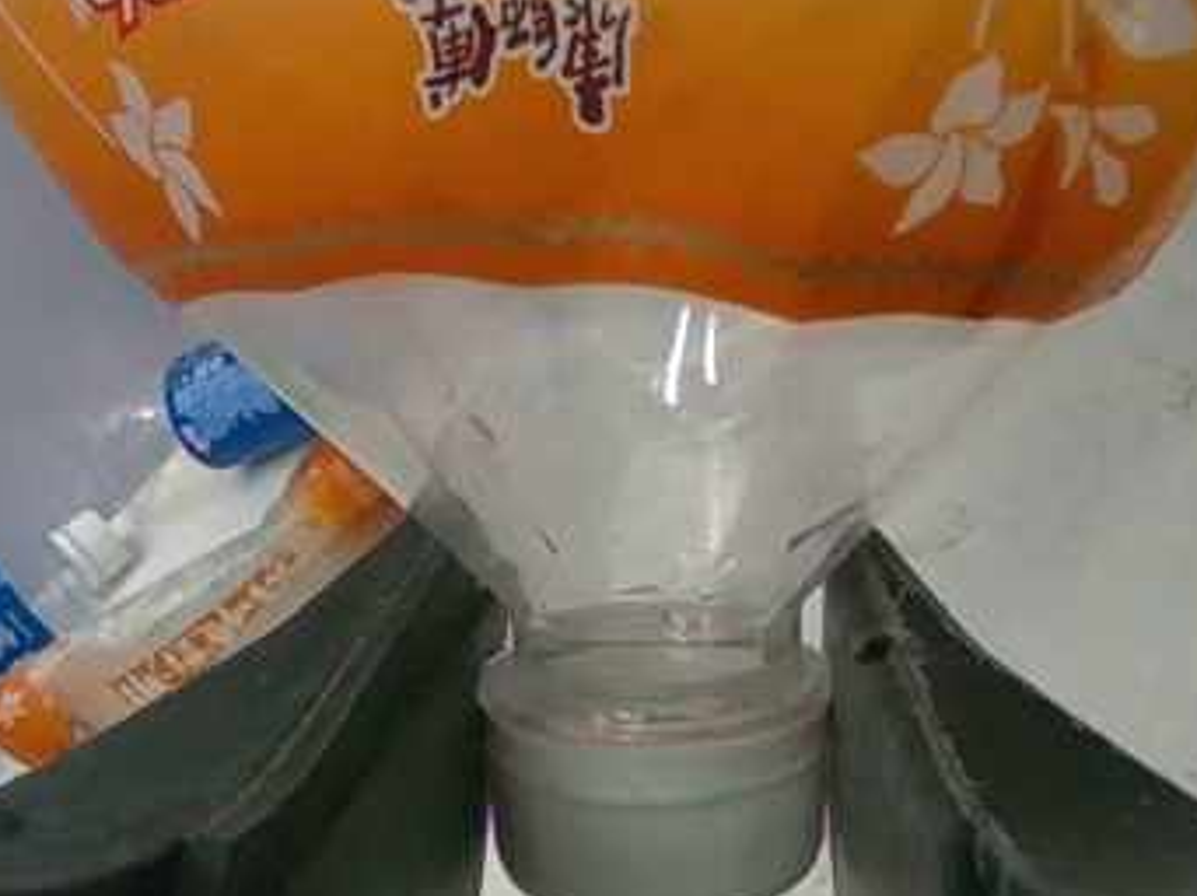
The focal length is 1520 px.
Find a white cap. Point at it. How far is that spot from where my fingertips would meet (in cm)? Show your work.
Where the fingertips would meet: pixel (653, 548), depth ≈ 14.9 cm
White cap: pixel (656, 831), depth ≈ 10.9 cm
Forward = object depth − fingertip depth = 10.9 − 14.9 = -4.0 cm
Right of the fingertips ≈ 0.2 cm
Down from the fingertips ≈ 1.6 cm
Distance = √(forward² + right² + down²) = √((-4.0)² + 0.2² + 1.6²) = 4.3 cm
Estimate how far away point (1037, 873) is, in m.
0.065
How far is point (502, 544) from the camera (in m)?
0.108
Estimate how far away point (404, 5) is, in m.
0.089
